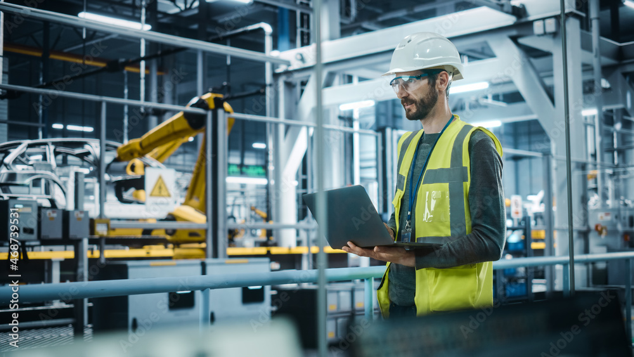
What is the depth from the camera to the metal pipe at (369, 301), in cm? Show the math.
Edges: (368, 278), (368, 319)
Actual span across the view ~ 20.3 cm
Apparent span = 319 - 278 = 41 px
Focal length ~ 600 px
Depth = focal length * actual span / apparent span = 600 * 20.3 / 41 = 297.1 cm
